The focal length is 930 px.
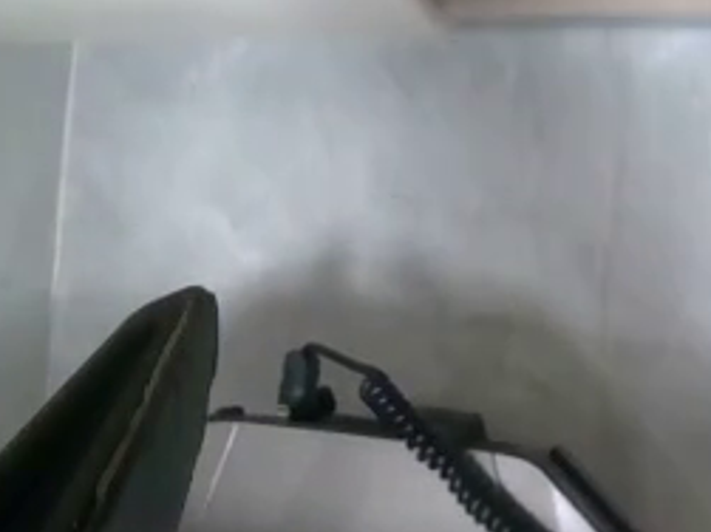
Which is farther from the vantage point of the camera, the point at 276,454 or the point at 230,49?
the point at 230,49

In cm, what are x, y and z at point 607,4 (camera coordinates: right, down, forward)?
(17.6, -18.3, 64.6)

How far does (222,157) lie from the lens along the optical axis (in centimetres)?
91.0

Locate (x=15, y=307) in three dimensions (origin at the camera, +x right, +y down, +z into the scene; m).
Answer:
(-0.313, 0.041, 0.929)

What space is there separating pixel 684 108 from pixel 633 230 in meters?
0.106

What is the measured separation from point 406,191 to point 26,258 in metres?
0.371

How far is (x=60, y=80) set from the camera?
0.958 metres

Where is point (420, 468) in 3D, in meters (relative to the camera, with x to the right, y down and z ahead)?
(0.041, 0.125, 0.568)

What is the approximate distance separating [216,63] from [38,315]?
0.980ft

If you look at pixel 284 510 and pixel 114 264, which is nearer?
pixel 284 510

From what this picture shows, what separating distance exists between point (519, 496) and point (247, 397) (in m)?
0.391

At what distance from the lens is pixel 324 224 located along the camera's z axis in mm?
865

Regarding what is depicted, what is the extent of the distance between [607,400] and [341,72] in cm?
37.8

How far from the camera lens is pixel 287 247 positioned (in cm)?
87.8

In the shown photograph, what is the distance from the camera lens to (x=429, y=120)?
0.829 metres

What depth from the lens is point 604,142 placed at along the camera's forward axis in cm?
76.2

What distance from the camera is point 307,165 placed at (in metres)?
0.875

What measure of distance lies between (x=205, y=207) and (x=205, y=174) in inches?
1.25

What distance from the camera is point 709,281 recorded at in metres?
0.716

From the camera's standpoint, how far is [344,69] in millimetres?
865
